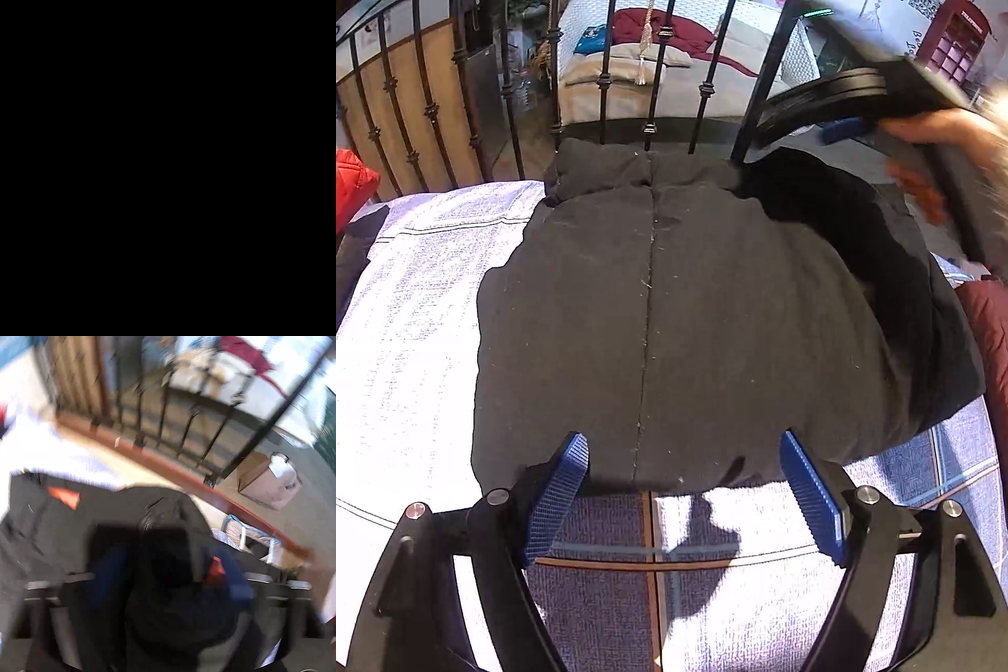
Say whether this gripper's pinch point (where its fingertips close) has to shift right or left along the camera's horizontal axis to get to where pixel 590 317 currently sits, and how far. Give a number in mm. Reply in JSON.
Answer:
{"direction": "left", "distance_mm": 54}

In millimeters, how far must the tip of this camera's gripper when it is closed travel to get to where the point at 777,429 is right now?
77

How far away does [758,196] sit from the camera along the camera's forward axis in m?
0.24

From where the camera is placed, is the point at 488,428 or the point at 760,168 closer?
the point at 488,428

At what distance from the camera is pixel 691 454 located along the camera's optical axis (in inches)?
6.58

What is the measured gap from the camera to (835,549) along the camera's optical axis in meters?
0.06

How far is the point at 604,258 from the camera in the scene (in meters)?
0.21

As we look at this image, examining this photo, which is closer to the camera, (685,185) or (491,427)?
(491,427)

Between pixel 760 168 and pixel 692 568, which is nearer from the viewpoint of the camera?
pixel 692 568

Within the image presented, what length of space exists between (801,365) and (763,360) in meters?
0.03

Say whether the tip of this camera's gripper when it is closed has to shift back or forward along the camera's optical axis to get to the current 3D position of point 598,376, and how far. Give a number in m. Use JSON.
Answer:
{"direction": "forward", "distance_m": 0.045}

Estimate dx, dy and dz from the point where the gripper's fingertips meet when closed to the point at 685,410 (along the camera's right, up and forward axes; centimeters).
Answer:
(0.3, -0.2, 4.4)

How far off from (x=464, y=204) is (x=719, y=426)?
384 millimetres

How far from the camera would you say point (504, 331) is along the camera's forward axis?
0.19m

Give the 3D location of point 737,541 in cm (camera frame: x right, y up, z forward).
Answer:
(4.6, -14.8, 19.2)

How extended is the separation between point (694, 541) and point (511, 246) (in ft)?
1.00

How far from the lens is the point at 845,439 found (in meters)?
0.18

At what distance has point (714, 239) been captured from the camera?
212mm

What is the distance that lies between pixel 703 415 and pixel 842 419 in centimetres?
9.5

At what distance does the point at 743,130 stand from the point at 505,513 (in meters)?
0.88

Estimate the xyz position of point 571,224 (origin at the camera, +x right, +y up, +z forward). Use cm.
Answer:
(-7.7, 8.5, 22.3)

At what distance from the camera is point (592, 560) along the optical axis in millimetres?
176

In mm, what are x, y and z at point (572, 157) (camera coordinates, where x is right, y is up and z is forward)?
(-84, 149, 228)

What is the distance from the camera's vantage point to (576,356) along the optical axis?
17.7 cm

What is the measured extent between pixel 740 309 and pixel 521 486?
159 millimetres
